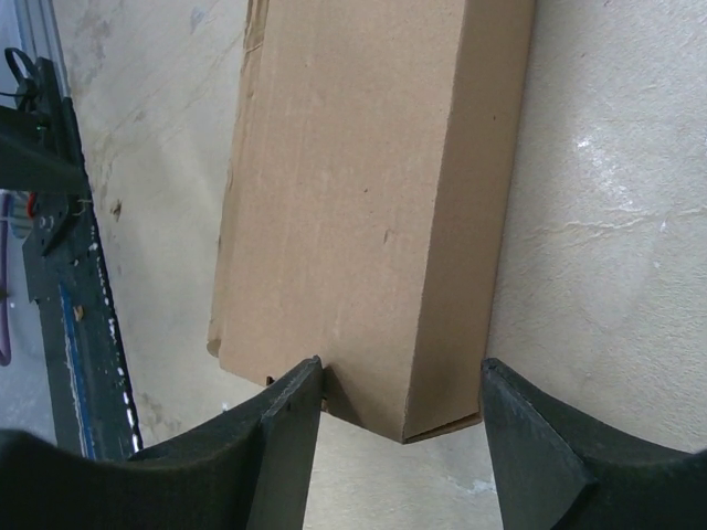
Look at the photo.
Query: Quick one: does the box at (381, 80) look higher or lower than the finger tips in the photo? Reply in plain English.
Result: In the photo, the box at (381, 80) appears higher than the finger tips.
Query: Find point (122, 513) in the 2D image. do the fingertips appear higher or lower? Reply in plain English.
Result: The fingertips are higher in the 2D image.
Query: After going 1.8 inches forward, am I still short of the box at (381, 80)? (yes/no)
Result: Yes.
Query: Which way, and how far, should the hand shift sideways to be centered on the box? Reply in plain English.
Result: 0.2 inches left, more or less.
